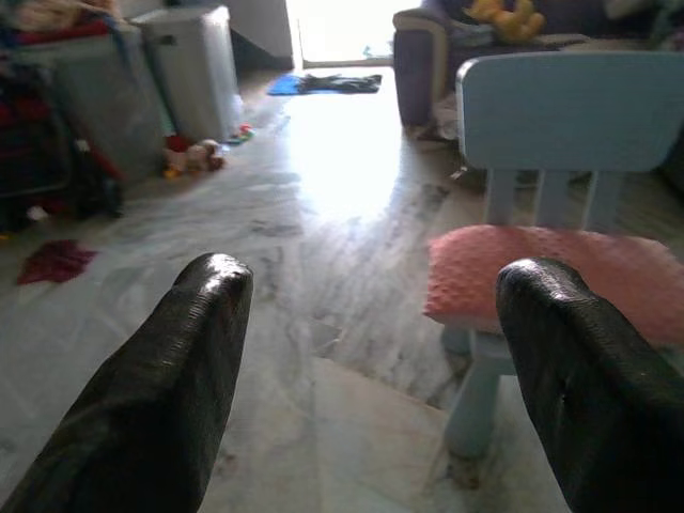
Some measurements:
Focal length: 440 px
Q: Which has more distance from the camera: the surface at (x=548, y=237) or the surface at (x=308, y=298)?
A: surface at (x=308, y=298)
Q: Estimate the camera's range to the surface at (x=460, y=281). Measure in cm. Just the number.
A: 69.5
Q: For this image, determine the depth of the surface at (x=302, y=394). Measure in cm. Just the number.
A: 95.0
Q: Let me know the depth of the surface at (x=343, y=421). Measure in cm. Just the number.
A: 89.7
